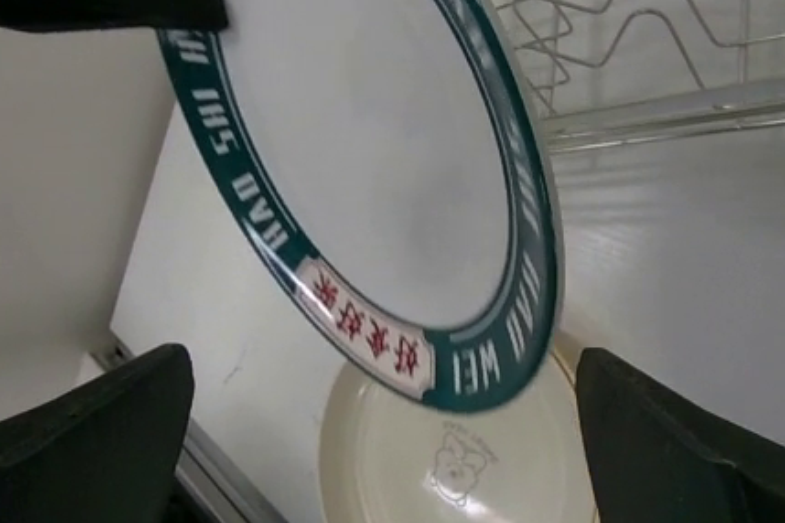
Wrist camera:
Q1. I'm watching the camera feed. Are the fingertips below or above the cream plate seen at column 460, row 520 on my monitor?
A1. above

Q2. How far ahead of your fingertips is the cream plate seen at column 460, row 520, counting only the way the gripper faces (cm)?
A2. 8 cm

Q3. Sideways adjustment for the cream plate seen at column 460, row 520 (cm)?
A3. right by 3 cm

